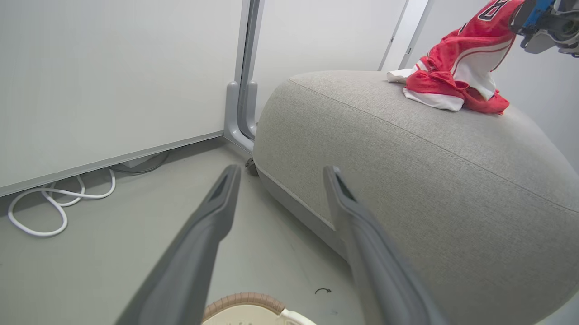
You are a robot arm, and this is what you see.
> Is the grey post at column 242, row 113 less than 0.5 metres from the camera?
Options: Yes | No
No
> pixel column 266, row 264 or the red jersey at column 475, row 54 nearer to camera
Options: pixel column 266, row 264 | the red jersey at column 475, row 54
the red jersey at column 475, row 54
> Work out how far the red jersey at column 475, row 54 is from the grey post at column 242, row 113.
Options: 0.612 metres | 1.431 metres | 2.187 metres | 0.936 metres
0.612 metres
